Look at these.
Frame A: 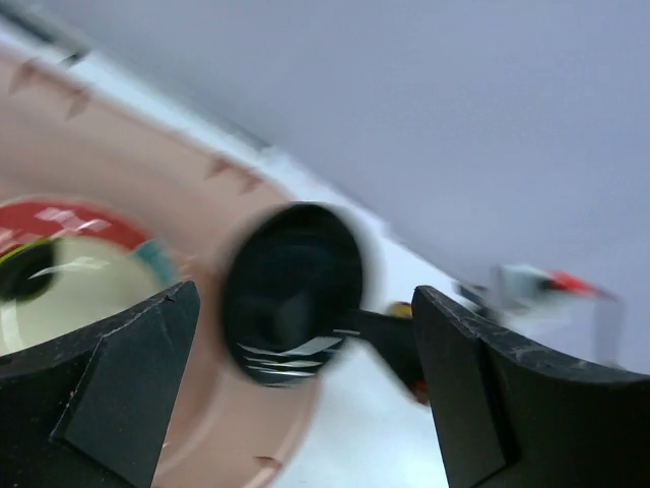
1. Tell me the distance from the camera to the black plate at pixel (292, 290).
32.7 centimeters
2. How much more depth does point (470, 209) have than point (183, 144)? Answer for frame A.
44.9 centimeters
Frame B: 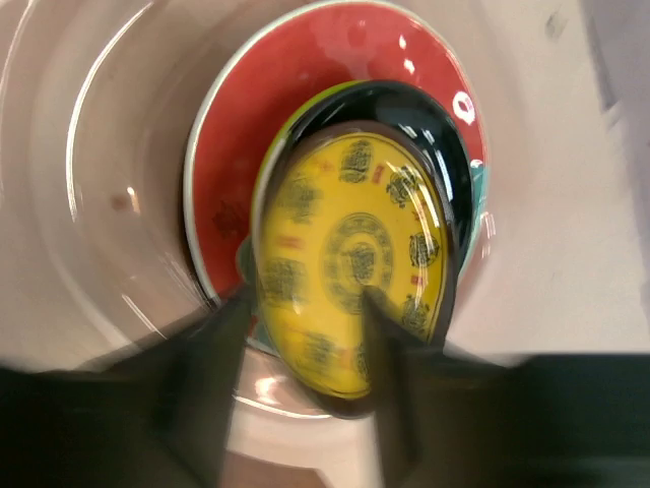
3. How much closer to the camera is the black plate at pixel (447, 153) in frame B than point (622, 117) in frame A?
39.8 centimeters
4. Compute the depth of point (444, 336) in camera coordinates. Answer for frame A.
11.1 centimeters
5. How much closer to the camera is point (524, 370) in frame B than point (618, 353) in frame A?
74.6 centimeters
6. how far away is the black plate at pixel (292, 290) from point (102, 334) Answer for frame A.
23.6 centimeters
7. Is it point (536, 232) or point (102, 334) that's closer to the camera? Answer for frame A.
Point (102, 334)
